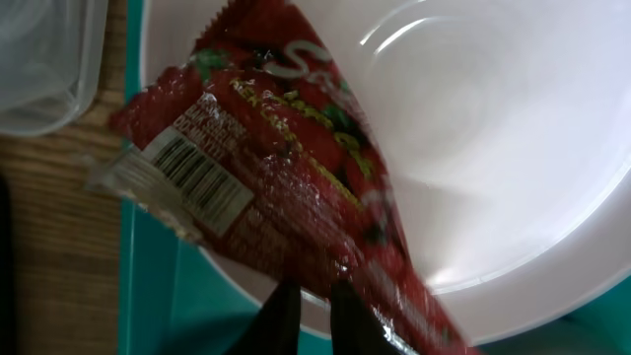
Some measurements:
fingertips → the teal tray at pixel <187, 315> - 9 centimetres
